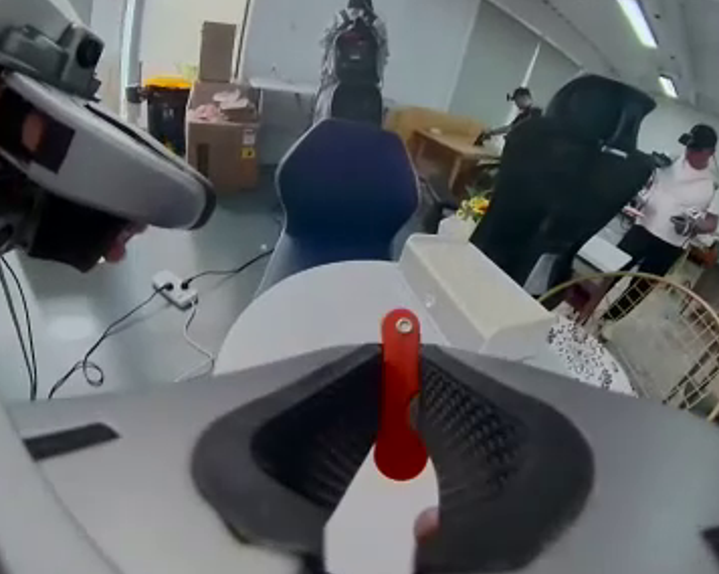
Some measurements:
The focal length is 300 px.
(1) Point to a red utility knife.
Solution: (x=396, y=395)
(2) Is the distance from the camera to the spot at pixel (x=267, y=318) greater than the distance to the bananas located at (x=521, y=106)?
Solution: no bananas in this image
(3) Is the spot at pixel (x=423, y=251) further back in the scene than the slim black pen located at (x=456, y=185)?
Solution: no slim black pen in view
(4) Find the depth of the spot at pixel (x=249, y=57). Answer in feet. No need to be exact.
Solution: 7
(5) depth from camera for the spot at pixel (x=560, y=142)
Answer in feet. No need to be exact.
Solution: 2
